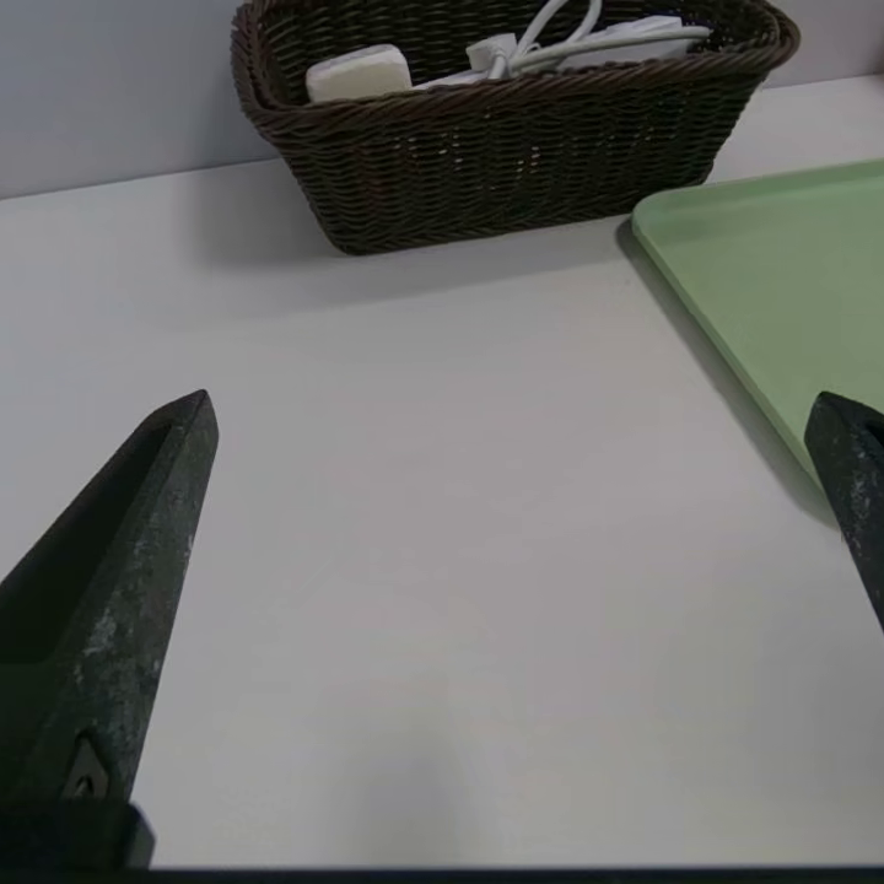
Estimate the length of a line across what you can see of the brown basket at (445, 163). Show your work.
Actual size ≈ 25.3 cm
Opposite edges: (255, 127), (732, 127)
Size in the image = 732 - 255 = 477 px
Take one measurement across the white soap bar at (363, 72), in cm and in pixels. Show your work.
Actual size ≈ 5.8 cm
Opposite edges: (307, 83), (406, 65)
Size in the image = √((406 - 307)² + (83 - 65)²) = 101 px
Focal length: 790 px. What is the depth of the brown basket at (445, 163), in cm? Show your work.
Depth = focal length × actual size / size in the image = 790 × 25.3 / 477 = 41.9 cm
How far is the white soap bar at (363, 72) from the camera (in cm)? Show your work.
Depth = focal length × actual size / size in the image = 790 × 5.8 / 101 = 45.4 cm
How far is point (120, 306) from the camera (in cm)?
44.8
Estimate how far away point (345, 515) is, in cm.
32.2
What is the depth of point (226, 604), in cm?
29.6
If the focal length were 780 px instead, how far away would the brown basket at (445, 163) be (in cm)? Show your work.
Depth = focal length × actual size / size in the image = 780 × 25.3 / 477 = 41.4 cm
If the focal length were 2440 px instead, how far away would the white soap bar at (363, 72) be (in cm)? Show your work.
Depth = focal length × actual size / size in the image = 2440 × 5.8 / 101 = 140.1 cm
